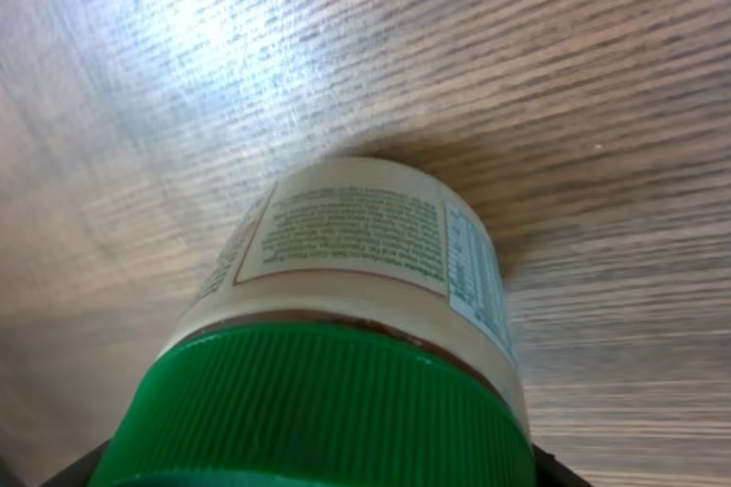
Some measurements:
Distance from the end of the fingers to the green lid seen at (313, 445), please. 42mm.
